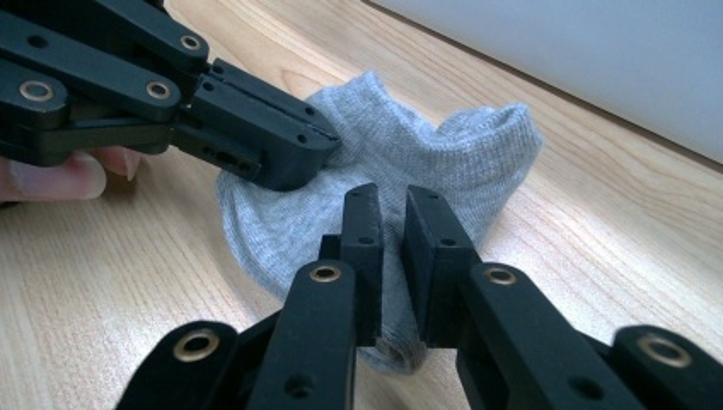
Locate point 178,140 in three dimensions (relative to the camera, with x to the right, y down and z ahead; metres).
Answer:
(-0.048, -0.017, 0.096)

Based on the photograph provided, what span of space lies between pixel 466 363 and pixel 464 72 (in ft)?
0.433

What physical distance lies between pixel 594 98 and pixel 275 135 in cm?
12.3

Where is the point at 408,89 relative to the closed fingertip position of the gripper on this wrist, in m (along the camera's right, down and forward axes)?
(0.012, -0.056, 0.049)

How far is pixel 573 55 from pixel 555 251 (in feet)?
0.245

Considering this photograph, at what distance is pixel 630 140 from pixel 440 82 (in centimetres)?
7.6

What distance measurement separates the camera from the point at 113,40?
99 millimetres

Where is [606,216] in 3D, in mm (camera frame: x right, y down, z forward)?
(80, 4, 121)

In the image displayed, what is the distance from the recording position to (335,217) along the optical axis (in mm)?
96

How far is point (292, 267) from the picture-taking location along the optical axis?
0.304 feet

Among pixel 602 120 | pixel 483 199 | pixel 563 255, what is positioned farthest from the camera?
pixel 602 120

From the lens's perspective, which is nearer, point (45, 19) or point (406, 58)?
point (45, 19)

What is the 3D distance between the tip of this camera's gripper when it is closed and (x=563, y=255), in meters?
0.055

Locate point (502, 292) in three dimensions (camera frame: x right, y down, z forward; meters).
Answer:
(0.023, 0.015, 0.061)

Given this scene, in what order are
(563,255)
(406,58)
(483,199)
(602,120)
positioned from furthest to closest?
(406,58), (602,120), (563,255), (483,199)

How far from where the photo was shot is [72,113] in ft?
0.256

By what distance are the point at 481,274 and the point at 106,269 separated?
121 mm

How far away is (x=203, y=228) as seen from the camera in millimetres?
129

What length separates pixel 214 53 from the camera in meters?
0.186

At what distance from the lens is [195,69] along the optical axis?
0.340ft

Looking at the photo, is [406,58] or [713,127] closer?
[713,127]

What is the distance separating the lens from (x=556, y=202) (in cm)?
12.5

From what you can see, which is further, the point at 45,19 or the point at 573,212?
the point at 573,212

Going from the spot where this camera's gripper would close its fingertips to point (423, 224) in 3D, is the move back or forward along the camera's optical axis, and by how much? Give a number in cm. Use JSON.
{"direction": "back", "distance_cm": 3.7}

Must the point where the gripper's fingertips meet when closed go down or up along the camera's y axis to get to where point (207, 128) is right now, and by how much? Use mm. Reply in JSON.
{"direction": "up", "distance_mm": 27}

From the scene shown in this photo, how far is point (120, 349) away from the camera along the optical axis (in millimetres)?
108

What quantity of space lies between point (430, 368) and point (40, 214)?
150 millimetres
